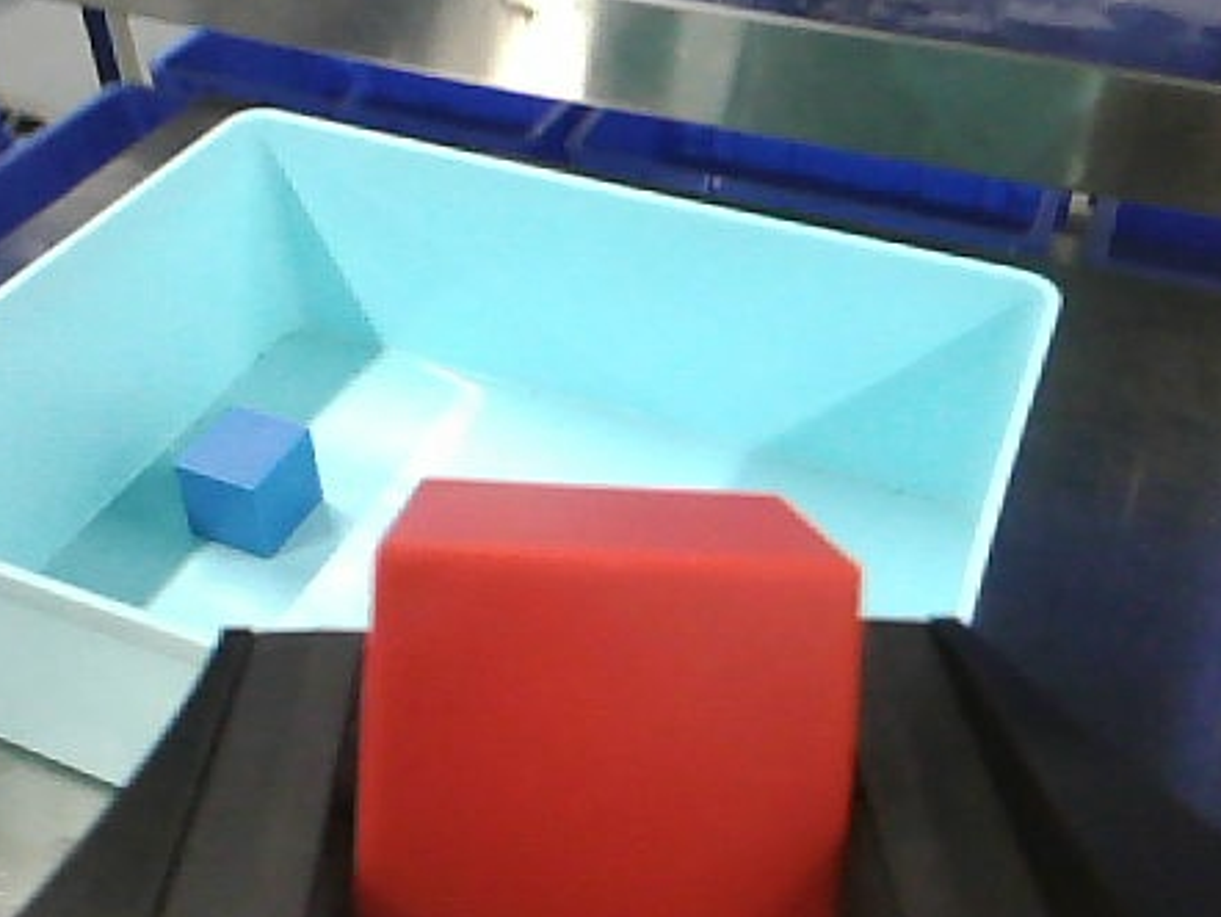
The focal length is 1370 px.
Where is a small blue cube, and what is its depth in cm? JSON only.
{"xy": [247, 484], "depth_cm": 46.6}
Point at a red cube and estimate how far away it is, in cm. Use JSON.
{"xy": [611, 752], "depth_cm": 9.5}
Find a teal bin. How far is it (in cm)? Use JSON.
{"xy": [918, 321], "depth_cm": 46.8}
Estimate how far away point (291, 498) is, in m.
0.490
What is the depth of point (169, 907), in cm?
7.9
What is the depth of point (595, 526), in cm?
9.8
